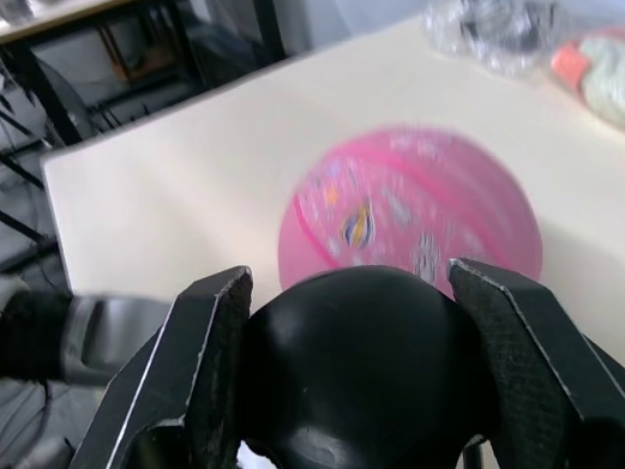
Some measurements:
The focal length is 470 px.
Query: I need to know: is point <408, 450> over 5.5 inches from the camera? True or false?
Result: False.
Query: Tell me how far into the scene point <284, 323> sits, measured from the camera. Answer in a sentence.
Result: The camera is 3.2 inches from point <284, 323>.
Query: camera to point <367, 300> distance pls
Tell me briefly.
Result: Approximately 3.3 inches.
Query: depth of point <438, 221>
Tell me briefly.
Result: Close to 10.1 inches.
